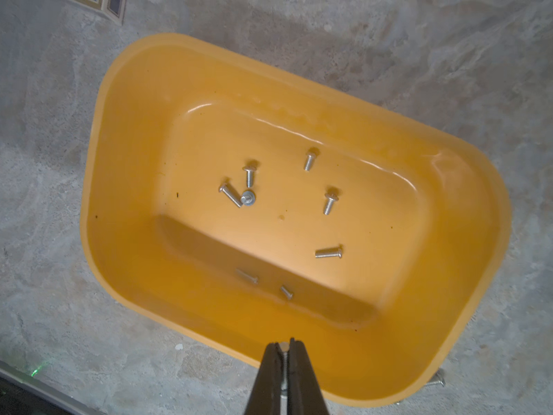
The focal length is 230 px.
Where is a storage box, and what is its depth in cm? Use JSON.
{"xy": [122, 250], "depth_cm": 18.9}
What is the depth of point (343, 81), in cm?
18.1
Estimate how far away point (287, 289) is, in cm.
21.5
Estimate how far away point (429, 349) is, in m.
0.143
